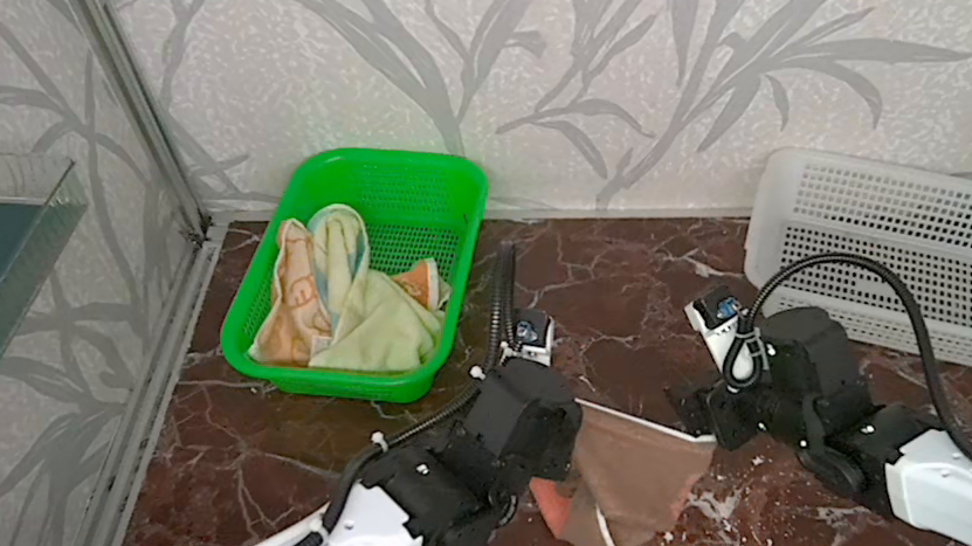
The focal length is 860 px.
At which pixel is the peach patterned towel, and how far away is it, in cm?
(297, 325), 103.3 cm
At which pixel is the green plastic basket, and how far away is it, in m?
(427, 206), 1.154 m
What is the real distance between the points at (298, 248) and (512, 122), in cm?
32.8
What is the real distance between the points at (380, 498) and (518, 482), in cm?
12.0
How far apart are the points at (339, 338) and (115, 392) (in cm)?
31.2
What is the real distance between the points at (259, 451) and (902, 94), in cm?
92.6
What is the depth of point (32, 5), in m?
0.918
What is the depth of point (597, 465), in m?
0.836
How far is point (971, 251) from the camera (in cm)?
117.7
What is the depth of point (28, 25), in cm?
91.7
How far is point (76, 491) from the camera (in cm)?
99.8
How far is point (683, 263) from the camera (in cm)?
119.3
